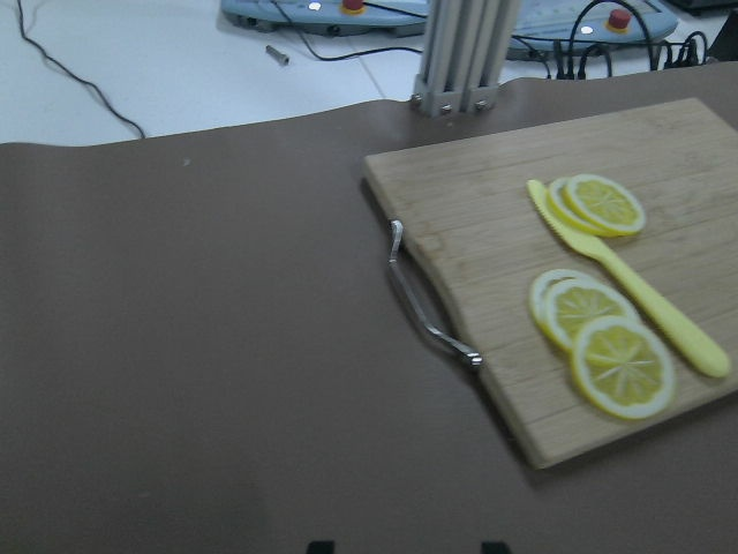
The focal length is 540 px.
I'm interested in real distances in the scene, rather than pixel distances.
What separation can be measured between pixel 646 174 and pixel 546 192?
95mm

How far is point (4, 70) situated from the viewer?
62.6 centimetres

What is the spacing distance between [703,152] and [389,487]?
37.9cm

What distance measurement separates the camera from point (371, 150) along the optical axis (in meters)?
0.429

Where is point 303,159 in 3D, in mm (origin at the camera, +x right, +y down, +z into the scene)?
(-51, -93, 416)

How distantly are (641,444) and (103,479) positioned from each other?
0.285 meters

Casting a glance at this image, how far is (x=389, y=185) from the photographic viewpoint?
385 mm

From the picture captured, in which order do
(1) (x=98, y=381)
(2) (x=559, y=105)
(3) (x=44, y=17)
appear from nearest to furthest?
(1) (x=98, y=381) < (2) (x=559, y=105) < (3) (x=44, y=17)

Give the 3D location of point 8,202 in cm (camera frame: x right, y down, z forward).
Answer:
(-24.5, -5.3, 36.2)

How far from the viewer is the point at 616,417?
28.8cm

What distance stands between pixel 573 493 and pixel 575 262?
5.77 inches

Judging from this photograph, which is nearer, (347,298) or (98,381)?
(98,381)

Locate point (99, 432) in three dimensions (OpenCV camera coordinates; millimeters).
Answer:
(-139, 78, 275)

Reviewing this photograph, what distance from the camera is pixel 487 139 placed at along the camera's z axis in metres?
0.428

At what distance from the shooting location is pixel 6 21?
2.257ft

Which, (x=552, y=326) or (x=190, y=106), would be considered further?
(x=190, y=106)

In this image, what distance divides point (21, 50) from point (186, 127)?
10.15 inches

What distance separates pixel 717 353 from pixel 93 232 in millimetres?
394

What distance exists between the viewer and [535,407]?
287 mm

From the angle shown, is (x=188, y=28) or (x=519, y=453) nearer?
(x=519, y=453)

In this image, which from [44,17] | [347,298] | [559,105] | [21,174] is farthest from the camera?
[44,17]

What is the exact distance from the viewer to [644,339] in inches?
12.03

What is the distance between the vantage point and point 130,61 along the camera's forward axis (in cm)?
65.9
